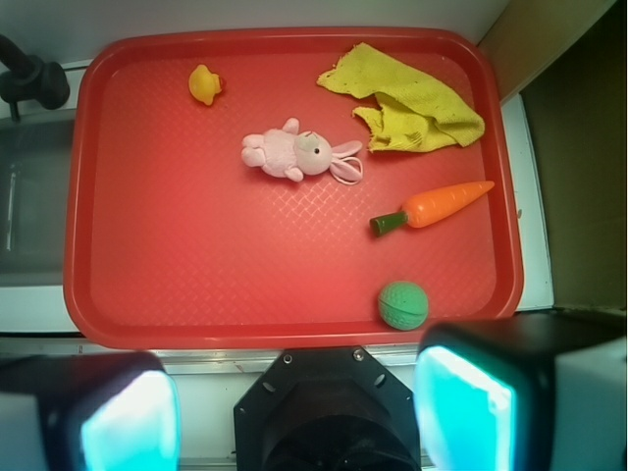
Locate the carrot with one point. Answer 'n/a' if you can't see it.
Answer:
<433, 207>
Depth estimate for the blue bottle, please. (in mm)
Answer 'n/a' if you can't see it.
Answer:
n/a
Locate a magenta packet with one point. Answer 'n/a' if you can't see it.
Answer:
n/a
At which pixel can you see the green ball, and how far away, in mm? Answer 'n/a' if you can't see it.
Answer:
<402, 304>, 266 mm
